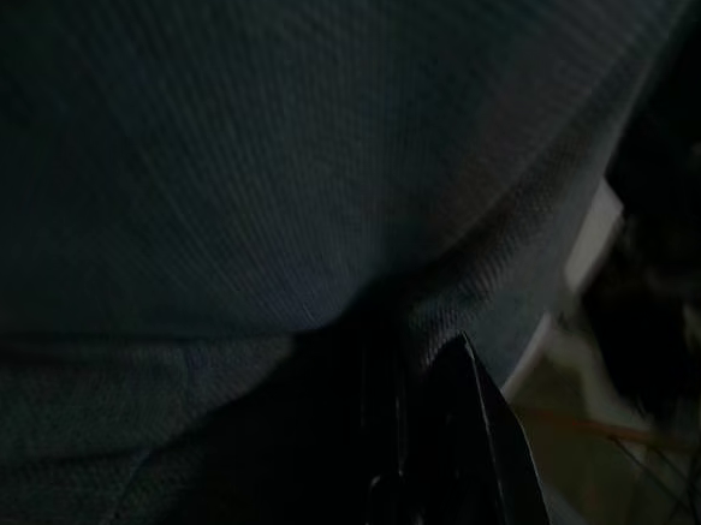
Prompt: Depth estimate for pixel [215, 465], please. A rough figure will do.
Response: 74 millimetres

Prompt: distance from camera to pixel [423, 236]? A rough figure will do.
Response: 76 millimetres

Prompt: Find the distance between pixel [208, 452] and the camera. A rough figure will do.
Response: 75 millimetres

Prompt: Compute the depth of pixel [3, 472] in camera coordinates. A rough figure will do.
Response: 66 millimetres

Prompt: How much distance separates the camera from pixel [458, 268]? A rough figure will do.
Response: 82 millimetres

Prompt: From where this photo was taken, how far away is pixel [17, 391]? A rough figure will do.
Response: 65 millimetres

